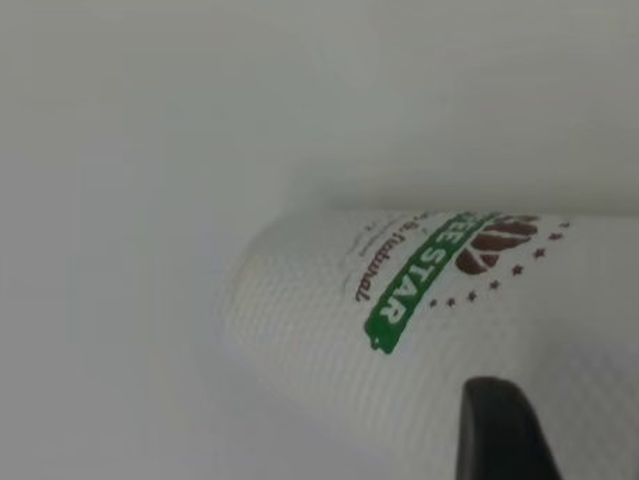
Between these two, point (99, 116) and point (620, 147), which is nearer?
point (620, 147)

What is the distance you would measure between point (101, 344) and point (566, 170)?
0.211 metres

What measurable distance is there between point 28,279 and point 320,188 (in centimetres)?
16.4

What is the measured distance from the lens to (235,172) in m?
0.321

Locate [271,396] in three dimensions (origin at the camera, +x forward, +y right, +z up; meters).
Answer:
(0.318, -0.018, -0.058)

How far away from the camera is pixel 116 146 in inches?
13.92

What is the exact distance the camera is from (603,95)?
24.7cm

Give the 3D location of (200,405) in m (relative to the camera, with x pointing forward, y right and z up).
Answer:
(0.338, -0.047, -0.065)

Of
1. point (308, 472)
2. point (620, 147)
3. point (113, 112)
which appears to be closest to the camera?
point (620, 147)

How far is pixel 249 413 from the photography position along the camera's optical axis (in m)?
0.324

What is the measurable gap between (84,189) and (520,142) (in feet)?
0.633

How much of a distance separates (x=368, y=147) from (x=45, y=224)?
0.551 ft

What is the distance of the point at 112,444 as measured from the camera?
14.42 inches

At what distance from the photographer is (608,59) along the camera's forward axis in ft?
0.804

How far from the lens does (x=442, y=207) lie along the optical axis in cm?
27.5

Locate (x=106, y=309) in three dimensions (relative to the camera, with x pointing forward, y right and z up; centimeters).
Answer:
(36.3, -9.0, -3.0)

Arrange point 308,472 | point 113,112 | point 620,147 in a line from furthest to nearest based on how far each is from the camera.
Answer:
point 113,112 > point 308,472 > point 620,147

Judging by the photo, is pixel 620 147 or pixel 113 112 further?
pixel 113 112

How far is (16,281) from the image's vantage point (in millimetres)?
395

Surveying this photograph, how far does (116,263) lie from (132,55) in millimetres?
86

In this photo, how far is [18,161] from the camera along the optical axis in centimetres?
38.8

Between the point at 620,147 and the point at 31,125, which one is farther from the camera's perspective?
the point at 31,125
